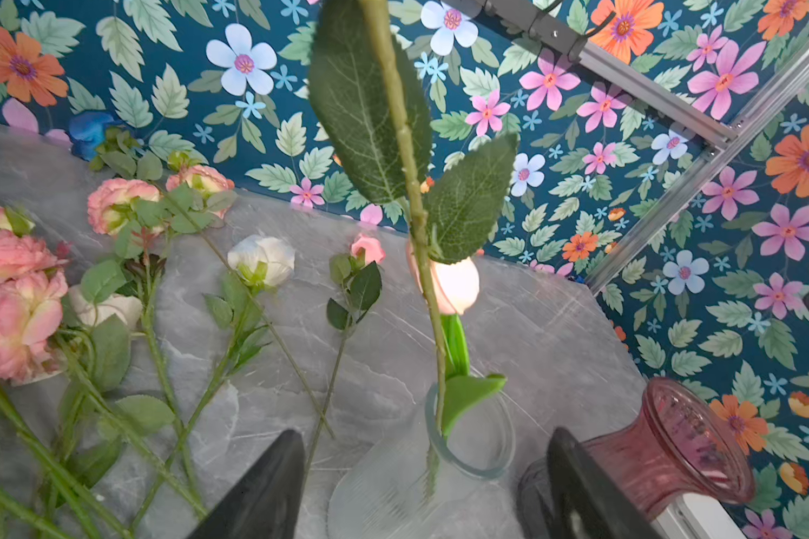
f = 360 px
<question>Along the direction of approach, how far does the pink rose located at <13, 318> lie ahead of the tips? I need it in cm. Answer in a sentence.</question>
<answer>The pink rose located at <13, 318> lies ahead of the gripper tips, along the gripper axis, by 14.9 cm.</answer>
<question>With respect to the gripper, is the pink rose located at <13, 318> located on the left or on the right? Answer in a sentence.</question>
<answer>Measured against the claw, the pink rose located at <13, 318> lies left.</answer>
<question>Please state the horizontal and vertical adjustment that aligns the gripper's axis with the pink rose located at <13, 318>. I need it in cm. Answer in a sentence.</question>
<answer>The sideways and vertical offset from the gripper's axis to the pink rose located at <13, 318> is 30.5 cm left and 7.8 cm down.</answer>
